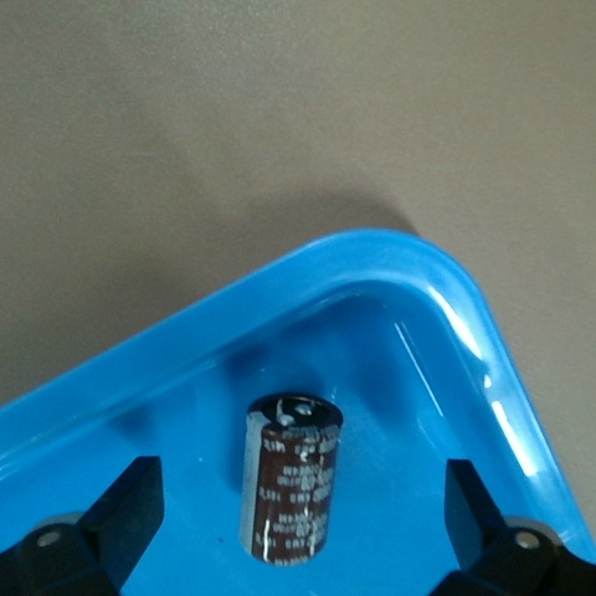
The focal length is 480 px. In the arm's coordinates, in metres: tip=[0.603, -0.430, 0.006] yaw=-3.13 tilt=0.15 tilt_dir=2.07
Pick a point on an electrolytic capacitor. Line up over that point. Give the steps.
Electrolytic capacitor: pixel (294, 479)
Where the gripper would land: (304, 485)
Gap right in the picture ≈ -0.003 m
Gap up in the picture ≈ 0.016 m
Picture right, in the arm's axes = (cos(yaw), sin(yaw)) = (cos(-3.13), sin(-3.13)) = (-1.000, -0.012)
Picture up, in the arm's axes = (-sin(yaw), cos(yaw)) = (0.012, -1.000)
Move = gap right × picture right + gap up × picture up = -0.003 × (-1.000, -0.012) + 0.016 × (0.012, -1.000) = (0.003, -0.016) m
Target = tip + move = (0.603, -0.430) + (0.003, -0.016) = (0.606, -0.446) m
Distance to move = √(0.003² + (-0.016)²) = 0.016 m
Lined up before the move (within 0.02 m)? 0.016 < 0.02, so yes
